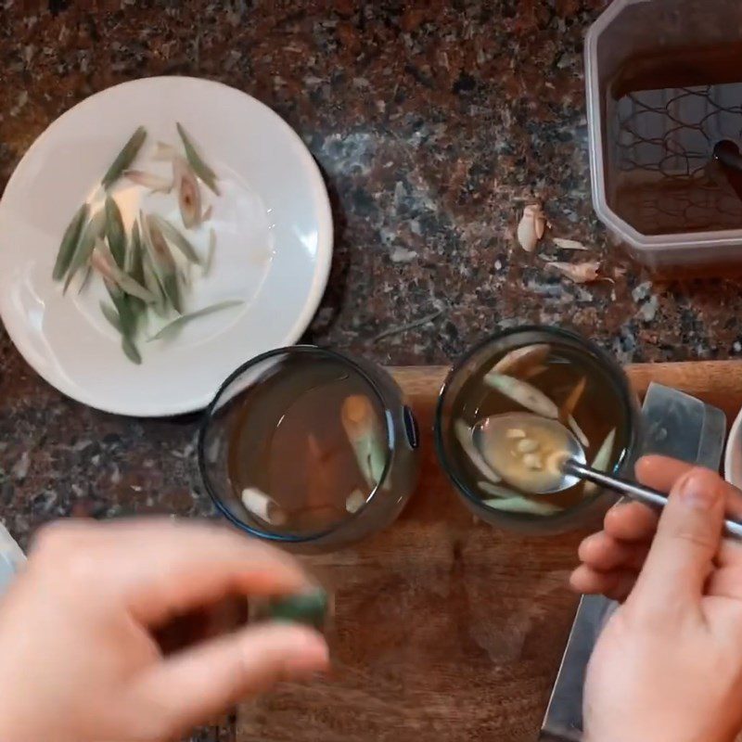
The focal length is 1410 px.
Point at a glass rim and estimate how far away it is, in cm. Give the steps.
Position in the image: (565, 336)
Edges: (441, 466), (624, 375)
Apparent size = √((624 − 441)² + (466 − 375)²) = 204 px
True size ≈ 8.3 cm
Depth = focal length × true size / apparent size = 1410 × 8.3 / 204 = 57.4 cm
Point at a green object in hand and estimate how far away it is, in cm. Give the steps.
Position in the image: (301, 608)
Edges: (267, 611), (328, 606)
Apparent size = √((328 − 267)² + (611 − 606)²) = 61 px
True size ≈ 2.4 cm
Depth = focal length × true size / apparent size = 1410 × 2.4 / 61 = 55.5 cm
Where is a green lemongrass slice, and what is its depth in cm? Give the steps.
Position in the image: (194, 316)
Edges: (147, 340), (240, 299)
Apparent size = √((240 − 147)² + (340 − 299)²) = 102 px
True size ≈ 4.9 cm
Depth = focal length × true size / apparent size = 1410 × 4.9 / 102 = 67.7 cm
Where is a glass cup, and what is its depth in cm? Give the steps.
Position in the image: (310, 448)
Edges: (198, 439), (417, 459)
Apparent size = √((417 − 198)² + (459 − 439)²) = 220 px
True size ≈ 9.3 cm
Depth = focal length × true size / apparent size = 1410 × 9.3 / 220 = 59.6 cm
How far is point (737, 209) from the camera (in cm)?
64.7
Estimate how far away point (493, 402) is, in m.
0.587
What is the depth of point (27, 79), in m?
0.720
